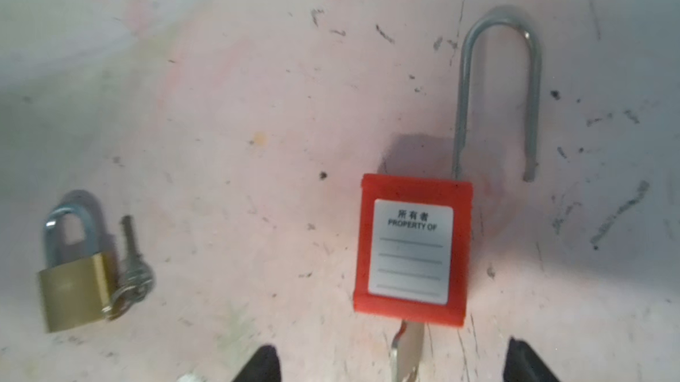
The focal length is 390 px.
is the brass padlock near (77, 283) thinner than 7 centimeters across yep
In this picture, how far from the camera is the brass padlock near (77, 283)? 17.2 centimeters
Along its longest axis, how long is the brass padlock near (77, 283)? 5.4 centimeters
